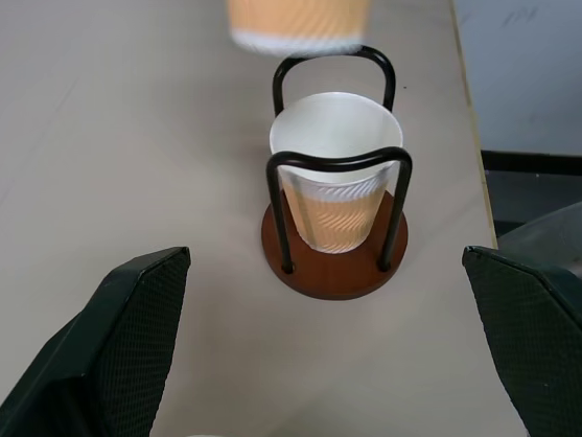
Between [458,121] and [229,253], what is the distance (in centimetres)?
22.6

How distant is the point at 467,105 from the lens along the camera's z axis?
1.212ft

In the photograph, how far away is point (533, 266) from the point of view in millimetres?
80

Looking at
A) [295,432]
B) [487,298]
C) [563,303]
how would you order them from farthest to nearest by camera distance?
1. [295,432]
2. [487,298]
3. [563,303]

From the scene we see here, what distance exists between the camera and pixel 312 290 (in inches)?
10.63

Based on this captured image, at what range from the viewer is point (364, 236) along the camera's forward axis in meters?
0.27

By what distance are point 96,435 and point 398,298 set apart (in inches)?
9.28

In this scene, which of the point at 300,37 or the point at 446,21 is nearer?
the point at 300,37

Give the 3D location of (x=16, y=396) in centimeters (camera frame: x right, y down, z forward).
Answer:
(-3.9, 2.5, 5.6)

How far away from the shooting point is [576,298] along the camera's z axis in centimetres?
7.0

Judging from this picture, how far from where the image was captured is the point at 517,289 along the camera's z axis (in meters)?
0.08

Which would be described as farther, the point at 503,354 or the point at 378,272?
the point at 378,272

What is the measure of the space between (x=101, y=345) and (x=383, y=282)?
0.24m

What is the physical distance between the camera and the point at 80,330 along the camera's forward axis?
0.207 feet

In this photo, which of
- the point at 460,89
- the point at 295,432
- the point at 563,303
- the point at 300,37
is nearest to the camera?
the point at 563,303

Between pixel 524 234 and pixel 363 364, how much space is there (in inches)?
13.44

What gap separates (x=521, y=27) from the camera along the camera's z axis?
2.715ft

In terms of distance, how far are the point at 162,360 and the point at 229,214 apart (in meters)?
0.24

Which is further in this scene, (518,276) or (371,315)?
(371,315)

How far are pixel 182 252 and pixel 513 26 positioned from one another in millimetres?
951

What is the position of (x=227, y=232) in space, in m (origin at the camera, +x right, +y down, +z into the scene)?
(-0.048, 0.011, 0.309)

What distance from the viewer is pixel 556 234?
1.513 feet

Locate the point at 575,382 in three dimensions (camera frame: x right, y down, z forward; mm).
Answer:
(45, 26, 65)
